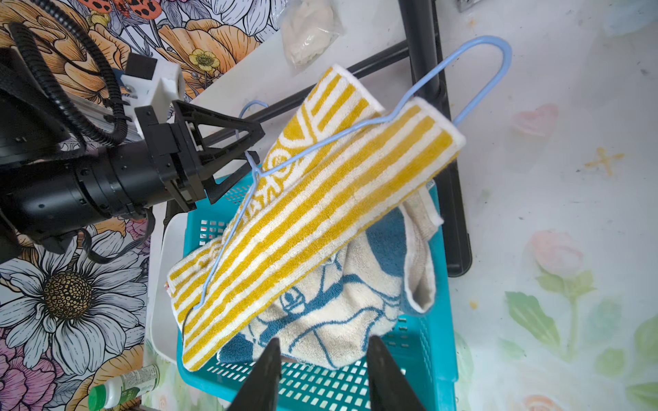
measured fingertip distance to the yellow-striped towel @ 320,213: 0.10 m
